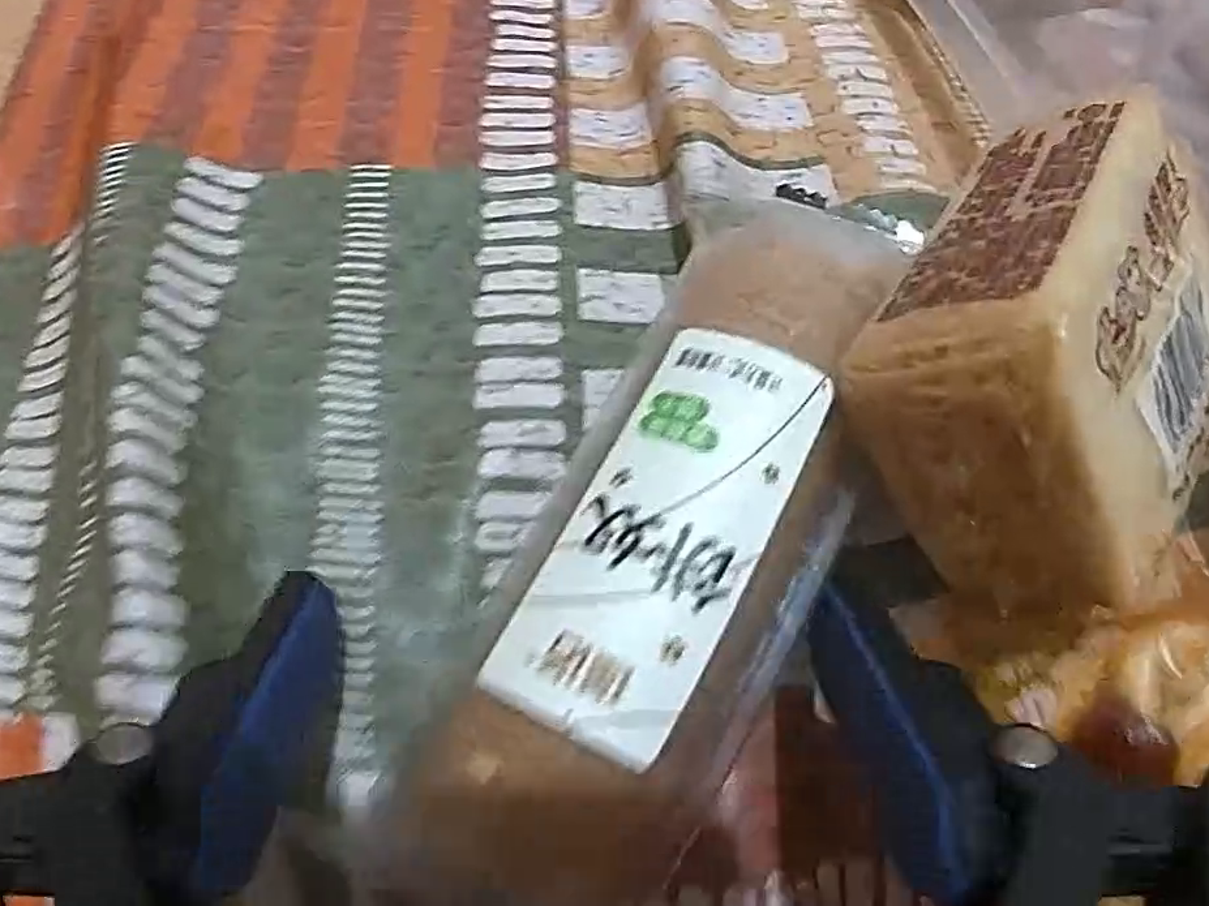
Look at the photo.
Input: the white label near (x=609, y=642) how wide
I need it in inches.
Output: Approx. 0.9 inches
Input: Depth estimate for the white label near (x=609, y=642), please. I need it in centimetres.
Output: Approx. 9.3 centimetres
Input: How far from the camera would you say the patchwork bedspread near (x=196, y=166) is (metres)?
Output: Approx. 0.161 metres
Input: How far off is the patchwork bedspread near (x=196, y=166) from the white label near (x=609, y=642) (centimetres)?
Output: Approx. 13.8 centimetres
